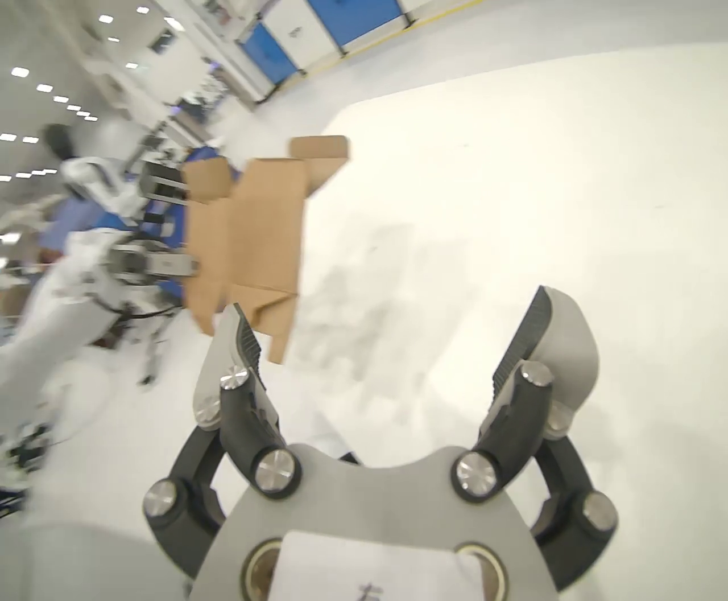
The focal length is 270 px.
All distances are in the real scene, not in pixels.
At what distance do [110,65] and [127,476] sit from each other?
6.14 m

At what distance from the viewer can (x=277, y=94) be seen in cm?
481.1

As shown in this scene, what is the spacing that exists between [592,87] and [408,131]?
11.18 inches

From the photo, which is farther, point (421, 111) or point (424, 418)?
point (421, 111)

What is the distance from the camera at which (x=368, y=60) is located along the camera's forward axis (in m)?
3.12

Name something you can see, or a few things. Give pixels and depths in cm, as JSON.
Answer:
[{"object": "bench", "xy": [512, 169], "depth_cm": 33.6}, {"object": "carton", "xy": [257, 238], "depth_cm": 24.6}]

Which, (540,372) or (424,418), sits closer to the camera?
(540,372)

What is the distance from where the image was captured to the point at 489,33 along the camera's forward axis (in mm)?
2008

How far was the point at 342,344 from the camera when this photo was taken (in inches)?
13.64

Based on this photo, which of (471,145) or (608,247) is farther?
(471,145)

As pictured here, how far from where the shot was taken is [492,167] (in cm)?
35.6

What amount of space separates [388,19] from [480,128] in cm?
399.8

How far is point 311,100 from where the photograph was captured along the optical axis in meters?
3.50

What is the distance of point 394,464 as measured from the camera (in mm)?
243

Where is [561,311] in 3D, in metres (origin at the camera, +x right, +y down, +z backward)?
(0.055, 0.008, -0.082)

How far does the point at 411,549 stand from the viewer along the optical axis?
4.5 centimetres

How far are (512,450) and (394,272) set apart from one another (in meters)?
0.30

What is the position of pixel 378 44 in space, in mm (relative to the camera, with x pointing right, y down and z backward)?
(3, -2963, -3258)
